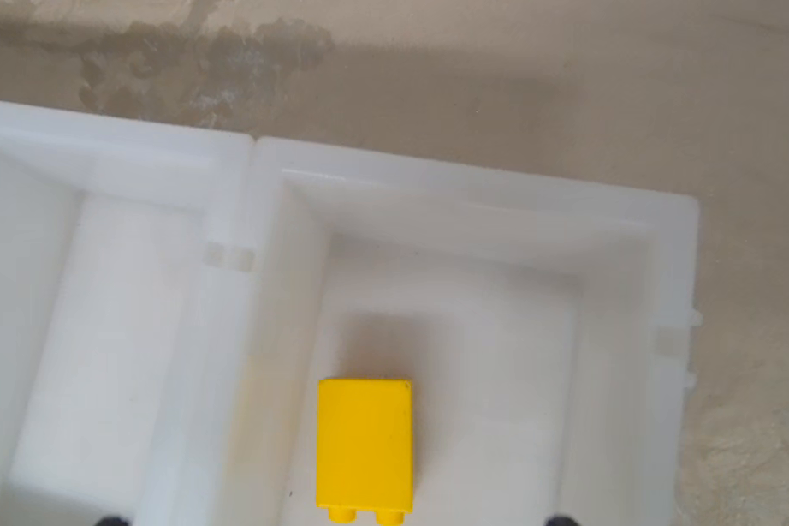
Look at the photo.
Query: The yellow lego — how wide is it in reality in centimeters?
Result: 3.1
